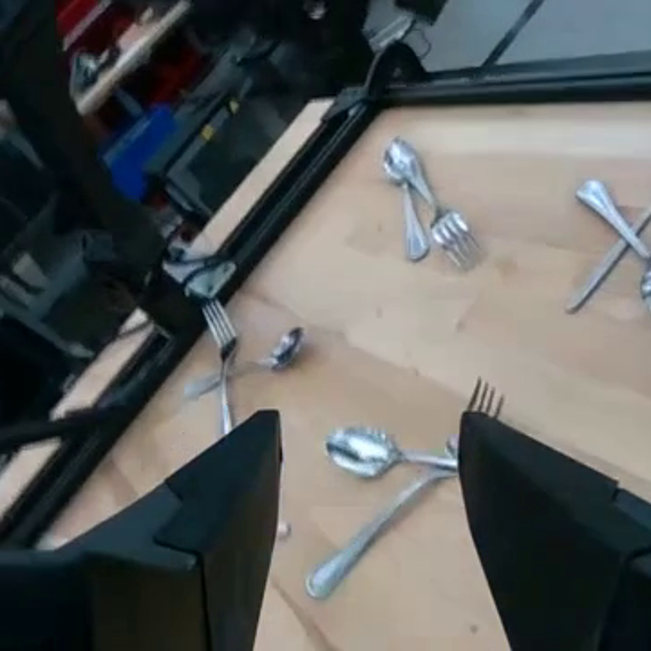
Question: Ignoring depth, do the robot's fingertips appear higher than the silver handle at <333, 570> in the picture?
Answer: yes

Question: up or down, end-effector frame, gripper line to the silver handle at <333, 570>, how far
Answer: 24.2 centimeters down

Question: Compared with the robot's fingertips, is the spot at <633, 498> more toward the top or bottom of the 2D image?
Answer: bottom

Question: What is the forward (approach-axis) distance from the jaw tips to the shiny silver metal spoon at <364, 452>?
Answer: 27.9 centimeters

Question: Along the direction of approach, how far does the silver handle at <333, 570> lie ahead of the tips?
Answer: 22.2 centimeters

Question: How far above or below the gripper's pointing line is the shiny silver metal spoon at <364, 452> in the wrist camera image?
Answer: 18.4 centimeters down

